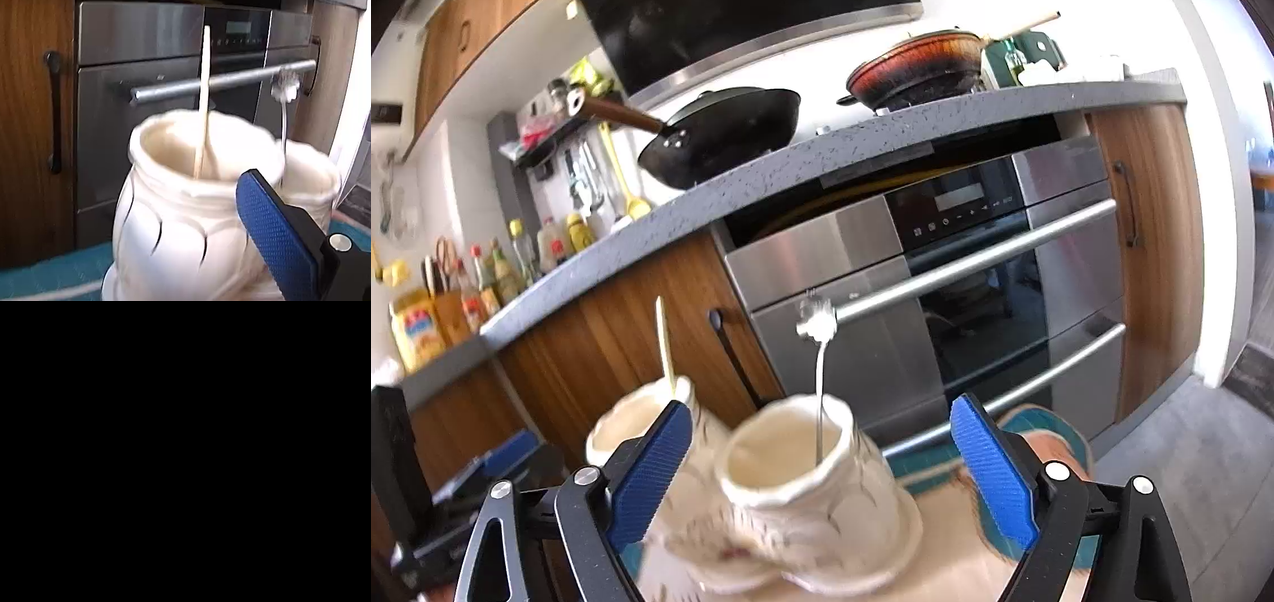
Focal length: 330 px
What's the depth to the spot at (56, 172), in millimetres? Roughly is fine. 380 millimetres
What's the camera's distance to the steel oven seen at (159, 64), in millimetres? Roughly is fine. 434 millimetres
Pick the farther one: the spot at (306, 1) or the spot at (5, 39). The spot at (306, 1)
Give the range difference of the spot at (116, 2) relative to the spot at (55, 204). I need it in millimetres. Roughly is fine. -67 millimetres
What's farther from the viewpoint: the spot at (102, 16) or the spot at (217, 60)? The spot at (217, 60)
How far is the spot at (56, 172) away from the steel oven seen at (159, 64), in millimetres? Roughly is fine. 196 millimetres
